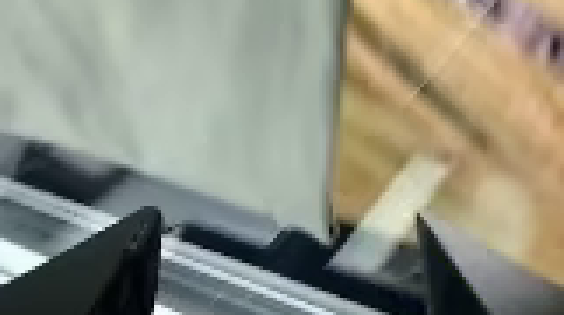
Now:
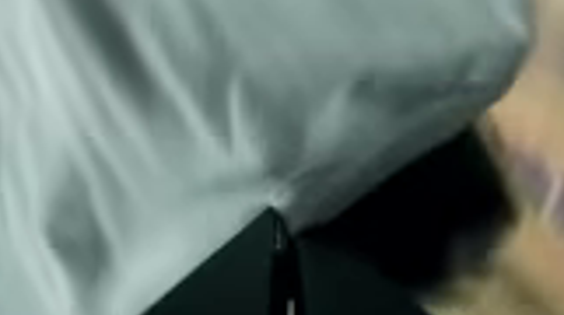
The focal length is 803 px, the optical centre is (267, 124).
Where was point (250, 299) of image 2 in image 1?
on the gripper
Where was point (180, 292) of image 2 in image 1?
on the gripper
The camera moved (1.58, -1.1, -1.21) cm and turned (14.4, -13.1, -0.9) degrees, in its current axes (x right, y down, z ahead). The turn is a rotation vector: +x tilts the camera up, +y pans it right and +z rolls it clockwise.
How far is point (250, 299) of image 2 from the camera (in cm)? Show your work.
Match in image 1: it moves with the camera, so can't triangulate
Depth by eye ≈ 12.1 cm
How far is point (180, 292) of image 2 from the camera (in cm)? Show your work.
Match in image 1: it moves with the camera, so can't triangulate
Depth by eye ≈ 12.2 cm
